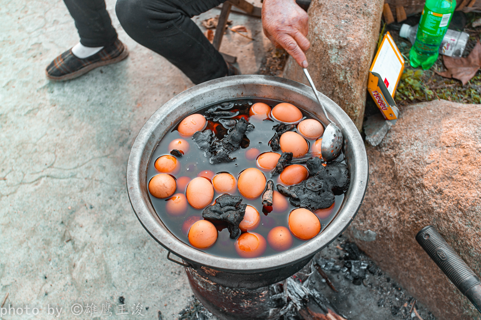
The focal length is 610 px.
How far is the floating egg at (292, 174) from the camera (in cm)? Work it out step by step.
Endpoints: (280, 174), (308, 174)
True span ≈ 4.5 cm
Apparent span = 308 − 280 = 28 px
Distance from the camera = focal length × true span ÷ apparent span = 610 × 4.5 ÷ 28 = 98.0 cm
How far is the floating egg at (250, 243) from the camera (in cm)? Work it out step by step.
Endpoints: (234, 245), (266, 245)
True span ≈ 4.8 cm
Apparent span = 266 − 234 = 32 px
Distance from the camera = focal length × true span ÷ apparent span = 610 × 4.8 ÷ 32 = 91.5 cm
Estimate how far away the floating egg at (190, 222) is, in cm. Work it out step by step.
Endpoints: (199, 215), (183, 233)
True span ≈ 3.7 cm
Apparent span = √((199 − 183)² + (233 − 215)²) = 24 px
Distance from the camera = focal length × true span ÷ apparent span = 610 × 3.7 ÷ 24 = 94.0 cm
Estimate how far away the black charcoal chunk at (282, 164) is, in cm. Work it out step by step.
Endpoints: (288, 152), (273, 175)
True span ≈ 4.4 cm
Apparent span = √((288 − 273)² + (175 − 152)²) = 27 px
Distance from the camera = focal length × true span ÷ apparent span = 610 × 4.4 ÷ 27 = 99.4 cm
